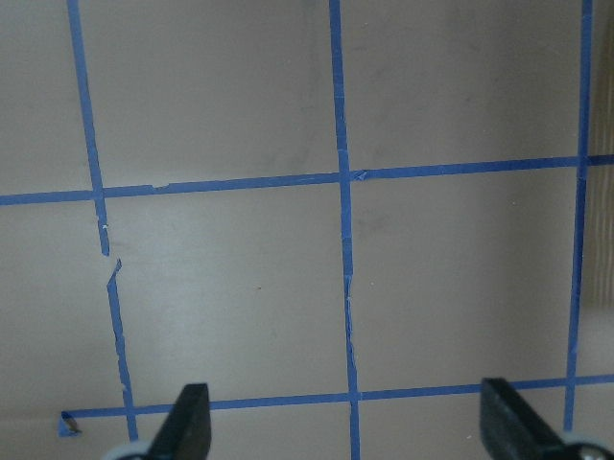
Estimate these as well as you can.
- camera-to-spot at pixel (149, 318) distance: 46.6 cm
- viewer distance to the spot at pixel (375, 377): 48.1 cm
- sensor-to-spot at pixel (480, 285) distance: 46.3 cm
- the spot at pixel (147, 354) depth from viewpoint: 47.4 cm
